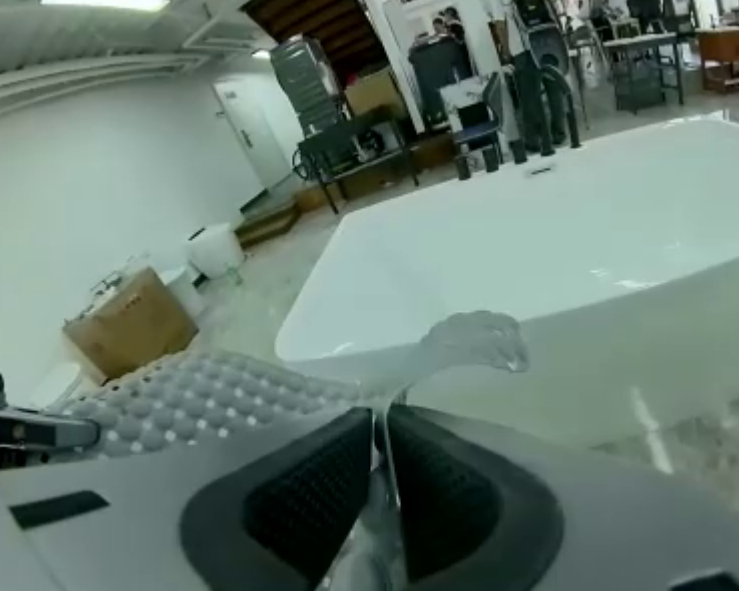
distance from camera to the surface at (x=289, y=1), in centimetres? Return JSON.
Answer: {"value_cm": 256.3}
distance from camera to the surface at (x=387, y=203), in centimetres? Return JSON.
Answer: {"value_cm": 107.7}
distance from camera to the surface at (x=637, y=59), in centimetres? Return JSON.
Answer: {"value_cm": 185.5}
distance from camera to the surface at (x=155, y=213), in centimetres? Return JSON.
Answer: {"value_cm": 271.1}
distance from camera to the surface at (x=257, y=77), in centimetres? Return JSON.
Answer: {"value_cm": 430.6}
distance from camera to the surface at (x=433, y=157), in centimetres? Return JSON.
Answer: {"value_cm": 300.2}
